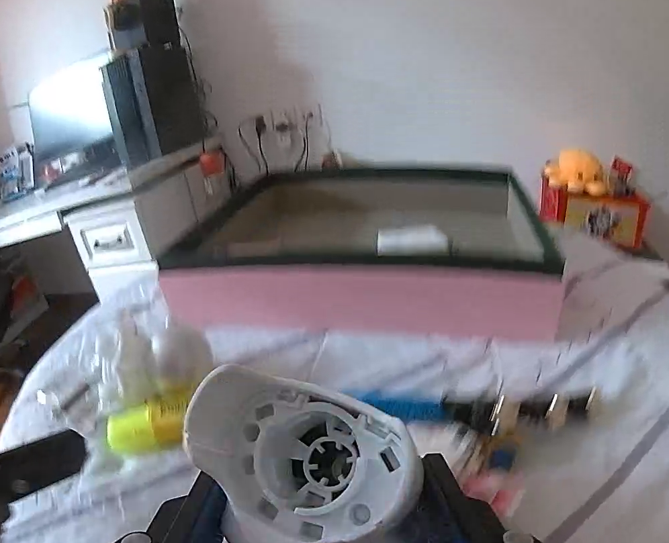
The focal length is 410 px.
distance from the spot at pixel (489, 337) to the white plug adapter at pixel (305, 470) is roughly 193 millimeters
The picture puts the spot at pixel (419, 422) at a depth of 181 millimeters.
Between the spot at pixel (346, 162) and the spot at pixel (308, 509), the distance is 1386 millimeters.
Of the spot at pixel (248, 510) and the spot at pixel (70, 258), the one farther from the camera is the spot at pixel (70, 258).
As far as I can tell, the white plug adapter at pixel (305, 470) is 91 millimeters from the camera.
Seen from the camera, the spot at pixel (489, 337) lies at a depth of 251 millimeters.
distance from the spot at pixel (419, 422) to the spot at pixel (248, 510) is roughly 119 millimeters
